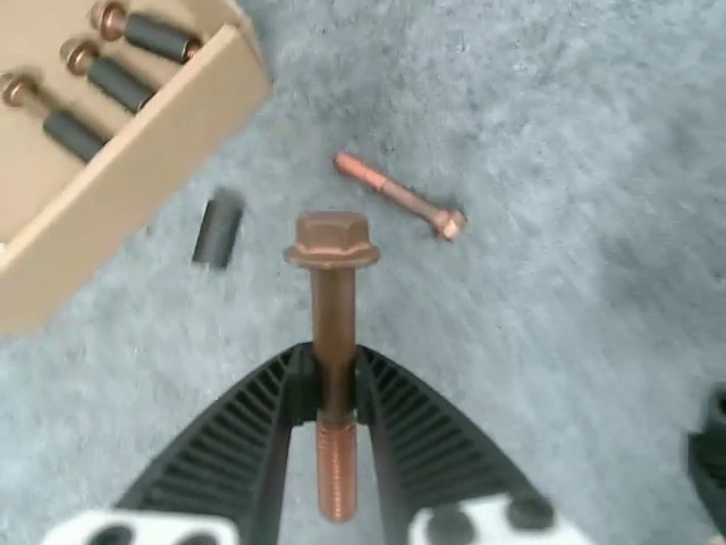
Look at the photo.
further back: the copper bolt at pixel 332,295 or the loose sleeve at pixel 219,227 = The loose sleeve
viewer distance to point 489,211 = 0.27 m
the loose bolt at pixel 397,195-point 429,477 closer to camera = Point 429,477
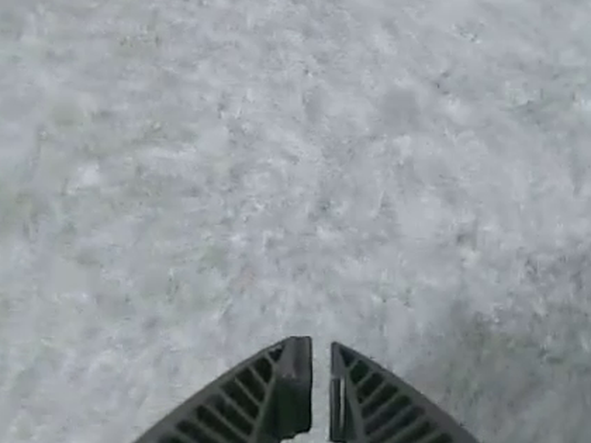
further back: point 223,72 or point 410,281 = Point 223,72
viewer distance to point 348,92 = 0.27 m
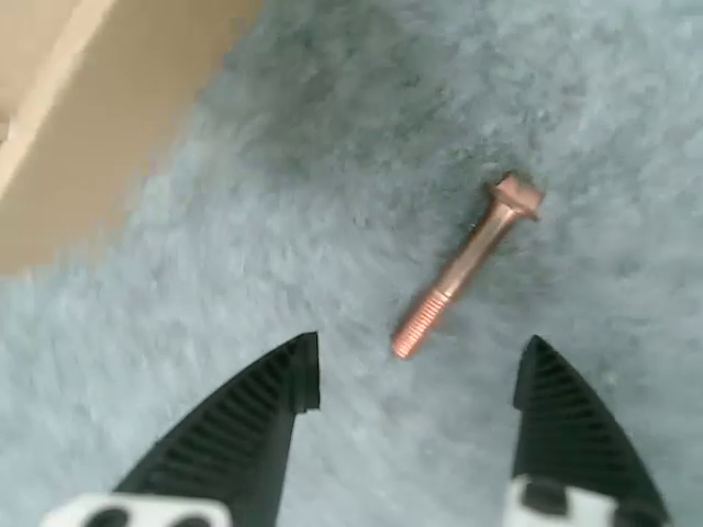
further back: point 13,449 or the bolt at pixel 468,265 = Point 13,449
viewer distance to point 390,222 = 0.18 m
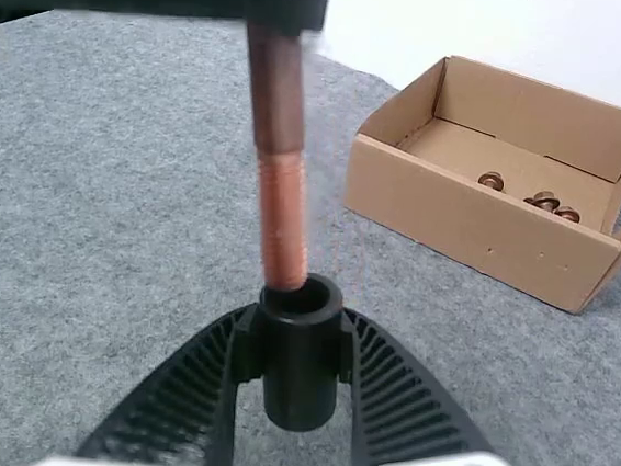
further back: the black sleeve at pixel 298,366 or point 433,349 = Point 433,349
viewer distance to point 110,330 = 0.30 m
